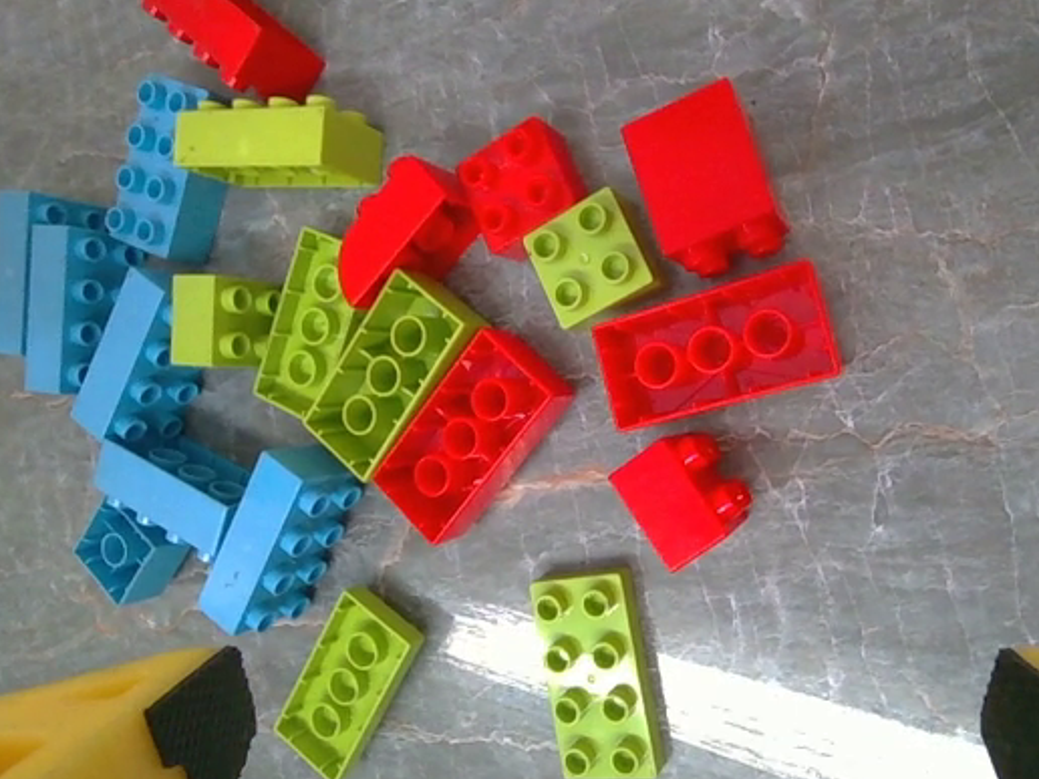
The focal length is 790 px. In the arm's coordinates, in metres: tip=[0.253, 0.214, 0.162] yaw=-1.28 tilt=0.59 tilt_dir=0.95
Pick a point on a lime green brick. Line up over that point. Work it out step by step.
Lime green brick: at (417, 325)
Going straight down, the gripper lands at: (804, 509)
Gap right in the picture ≈ -0.122 m
Gap up in the picture ≈ 0.056 m
Picture right, in the arm's axes = (cos(yaw), sin(yaw)) = (cos(-1.28), sin(-1.28)) = (0.287, -0.958)
Picture up, in the arm's axes = (-sin(yaw), cos(yaw)) = (0.958, 0.287)
Move = gap right × picture right + gap up × picture up = -0.122 × (0.287, -0.958) + 0.056 × (0.958, 0.287) = (0.019, 0.133) m
New position = tip + move = (0.253, 0.214) + (0.019, 0.133) = (0.272, 0.347) m
Distance to move = √(0.019² + 0.133²) = 0.134 m
Lined up before the move (within 0.02 m)? 0.134 ≥ 0.02, so no
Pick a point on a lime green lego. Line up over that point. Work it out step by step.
Lime green lego: at (359, 661)
Going straight down, the gripper lands at: (804, 509)
Gap right in the picture ≈ -0.149 m
Gap up in the picture ≈ -0.060 m
Picture right, in the arm's axes = (cos(yaw), sin(yaw)) = (cos(-1.28), sin(-1.28)) = (0.287, -0.958)
Picture up, in the arm's axes = (-sin(yaw), cos(yaw)) = (0.958, 0.287)
Move = gap right × picture right + gap up × picture up = -0.149 × (0.287, -0.958) + (-0.060) × (0.958, 0.287) = (-0.100, 0.126) m
New position = tip + move = (0.253, 0.214) + (-0.100, 0.126) = (0.153, 0.340) m
Distance to move = √((-0.100)² + 0.126²) = 0.161 m
Lined up before the move (within 0.02 m)? 0.161 ≥ 0.02, so no
